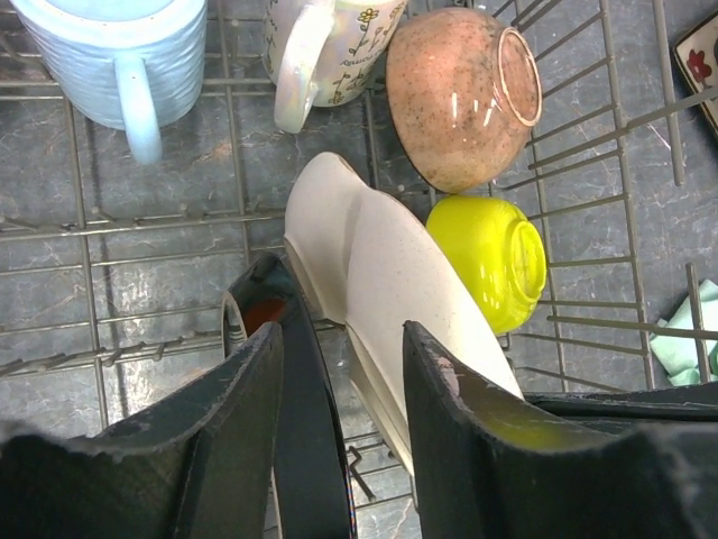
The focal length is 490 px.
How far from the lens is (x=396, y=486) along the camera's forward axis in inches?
16.76

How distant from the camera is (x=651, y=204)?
0.517 metres

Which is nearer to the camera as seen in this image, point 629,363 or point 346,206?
point 346,206

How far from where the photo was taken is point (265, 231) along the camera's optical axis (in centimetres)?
39.4

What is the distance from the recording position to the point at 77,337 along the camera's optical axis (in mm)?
352

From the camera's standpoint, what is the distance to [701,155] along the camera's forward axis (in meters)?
0.539

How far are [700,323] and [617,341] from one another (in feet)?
0.842

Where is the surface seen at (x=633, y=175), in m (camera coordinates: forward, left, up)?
(0.510, -0.286, 0.098)

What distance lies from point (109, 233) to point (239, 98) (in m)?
0.147

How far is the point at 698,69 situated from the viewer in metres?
0.519

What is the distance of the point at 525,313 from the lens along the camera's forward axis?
0.341m

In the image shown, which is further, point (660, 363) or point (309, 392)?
point (660, 363)

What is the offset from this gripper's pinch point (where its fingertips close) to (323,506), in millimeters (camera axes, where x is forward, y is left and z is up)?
(28, 8, -68)

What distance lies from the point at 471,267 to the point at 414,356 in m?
0.215

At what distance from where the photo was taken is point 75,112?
354mm

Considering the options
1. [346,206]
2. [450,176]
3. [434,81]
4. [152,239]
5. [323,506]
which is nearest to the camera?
[323,506]

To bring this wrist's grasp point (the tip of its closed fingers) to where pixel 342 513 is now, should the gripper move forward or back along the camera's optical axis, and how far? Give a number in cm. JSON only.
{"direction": "forward", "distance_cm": 2.8}

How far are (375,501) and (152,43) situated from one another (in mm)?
381

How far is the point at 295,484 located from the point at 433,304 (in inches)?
3.29

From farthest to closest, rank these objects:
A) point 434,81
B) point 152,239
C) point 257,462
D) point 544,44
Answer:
point 544,44 → point 152,239 → point 434,81 → point 257,462

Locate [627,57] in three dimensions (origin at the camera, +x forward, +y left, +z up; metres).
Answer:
(0.511, -0.281, 0.221)

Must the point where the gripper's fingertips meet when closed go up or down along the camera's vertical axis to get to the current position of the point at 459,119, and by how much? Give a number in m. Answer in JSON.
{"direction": "up", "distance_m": 0.112}

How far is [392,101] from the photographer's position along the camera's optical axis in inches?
12.43

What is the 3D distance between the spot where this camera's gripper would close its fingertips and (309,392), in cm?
4.5

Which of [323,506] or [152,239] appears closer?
[323,506]

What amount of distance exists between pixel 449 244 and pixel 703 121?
411 mm

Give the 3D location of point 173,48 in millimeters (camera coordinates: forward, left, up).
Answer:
(263, 102, 121)
